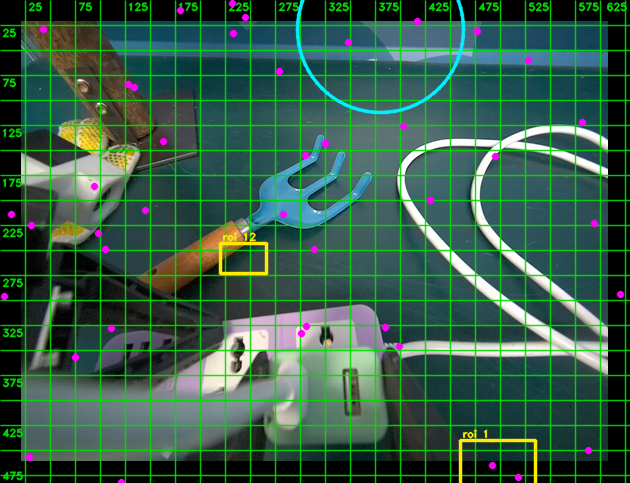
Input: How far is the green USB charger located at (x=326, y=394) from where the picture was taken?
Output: 78 mm
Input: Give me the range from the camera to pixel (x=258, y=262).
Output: 203 mm
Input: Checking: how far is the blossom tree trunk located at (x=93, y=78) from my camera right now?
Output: 240 mm
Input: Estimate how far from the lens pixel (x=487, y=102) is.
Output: 298 mm
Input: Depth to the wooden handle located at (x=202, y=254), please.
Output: 190 mm
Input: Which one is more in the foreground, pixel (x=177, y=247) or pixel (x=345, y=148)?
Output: Pixel (x=177, y=247)
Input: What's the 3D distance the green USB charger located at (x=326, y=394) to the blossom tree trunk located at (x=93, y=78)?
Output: 334 mm
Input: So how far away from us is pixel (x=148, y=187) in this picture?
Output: 256 mm
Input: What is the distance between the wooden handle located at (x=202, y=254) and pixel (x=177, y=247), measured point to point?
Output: 42 mm
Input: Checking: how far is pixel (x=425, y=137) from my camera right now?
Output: 271 mm
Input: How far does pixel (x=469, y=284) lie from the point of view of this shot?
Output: 182 mm
